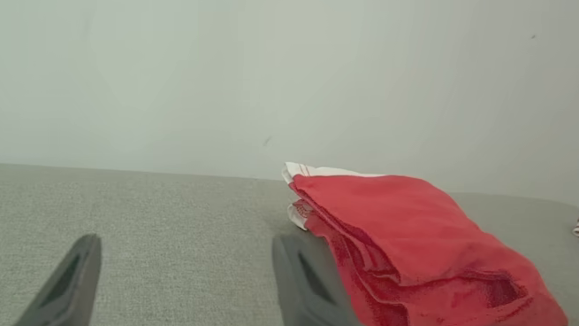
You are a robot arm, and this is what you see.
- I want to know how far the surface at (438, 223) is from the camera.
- 32.6 cm
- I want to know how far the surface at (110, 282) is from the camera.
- 25.7 cm
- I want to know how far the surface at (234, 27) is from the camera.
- 59.9 cm
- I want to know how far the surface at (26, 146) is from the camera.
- 54.4 cm
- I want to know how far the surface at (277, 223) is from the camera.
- 38.8 cm
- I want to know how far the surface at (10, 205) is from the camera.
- 31.3 cm
